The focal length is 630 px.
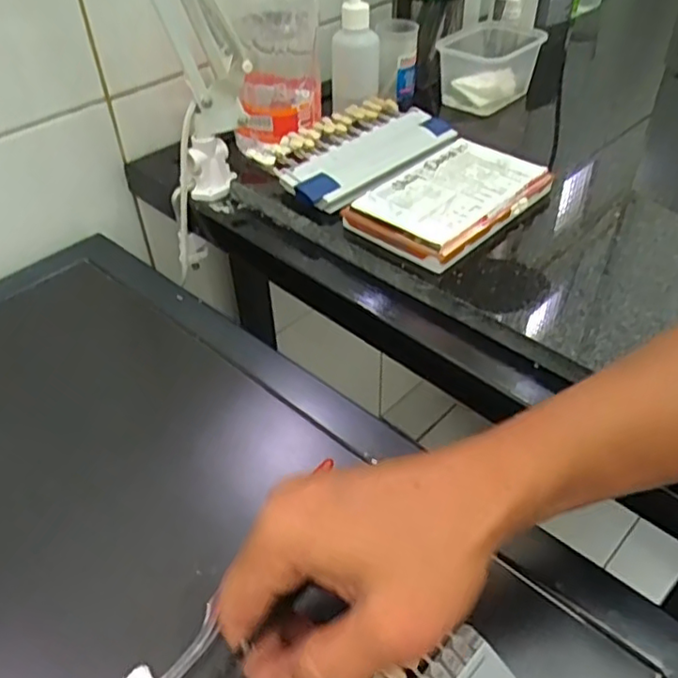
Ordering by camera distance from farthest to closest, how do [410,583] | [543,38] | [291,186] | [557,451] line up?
1. [543,38]
2. [291,186]
3. [557,451]
4. [410,583]

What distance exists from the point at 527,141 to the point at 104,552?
0.919 m

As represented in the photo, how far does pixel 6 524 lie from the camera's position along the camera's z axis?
548 millimetres

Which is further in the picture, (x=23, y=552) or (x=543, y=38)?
(x=543, y=38)

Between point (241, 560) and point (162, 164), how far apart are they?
444 millimetres

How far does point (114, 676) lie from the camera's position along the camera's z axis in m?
0.541

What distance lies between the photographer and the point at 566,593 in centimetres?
34.2

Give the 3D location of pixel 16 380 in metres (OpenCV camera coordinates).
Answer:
(-0.282, 0.037, 0.550)

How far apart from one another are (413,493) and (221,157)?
0.397 m

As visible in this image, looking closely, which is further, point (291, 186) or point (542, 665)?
point (542, 665)

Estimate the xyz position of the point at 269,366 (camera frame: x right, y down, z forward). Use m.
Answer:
(-0.053, 0.021, 0.482)

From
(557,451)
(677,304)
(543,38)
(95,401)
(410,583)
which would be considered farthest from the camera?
(543,38)

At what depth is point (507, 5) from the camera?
78.6cm

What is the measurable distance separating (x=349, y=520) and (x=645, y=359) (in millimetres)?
163

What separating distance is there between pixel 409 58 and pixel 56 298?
0.430 m

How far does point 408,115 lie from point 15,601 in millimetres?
559

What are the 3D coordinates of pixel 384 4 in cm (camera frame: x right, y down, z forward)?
(5.7, -41.7, 78.3)

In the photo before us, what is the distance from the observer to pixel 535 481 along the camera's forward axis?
260 millimetres

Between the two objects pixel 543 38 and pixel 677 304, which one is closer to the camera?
pixel 677 304

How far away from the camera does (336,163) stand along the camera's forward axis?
528 mm

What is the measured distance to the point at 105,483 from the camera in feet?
1.866

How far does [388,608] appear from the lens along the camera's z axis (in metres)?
0.230

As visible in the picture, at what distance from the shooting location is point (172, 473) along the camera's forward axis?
57.3cm
